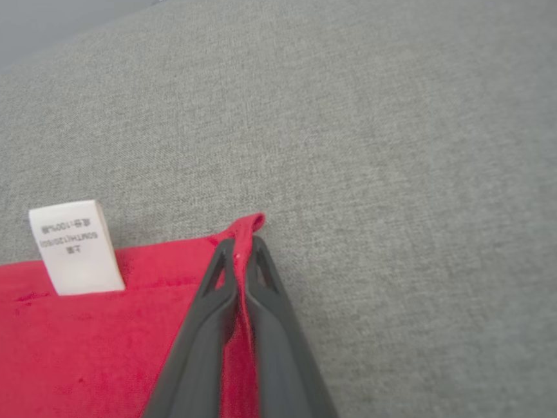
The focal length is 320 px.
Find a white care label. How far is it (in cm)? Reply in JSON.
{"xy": [70, 230], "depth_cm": 10.0}
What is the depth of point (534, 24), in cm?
11.3
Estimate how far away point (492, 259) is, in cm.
8.5
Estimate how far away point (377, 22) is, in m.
0.135
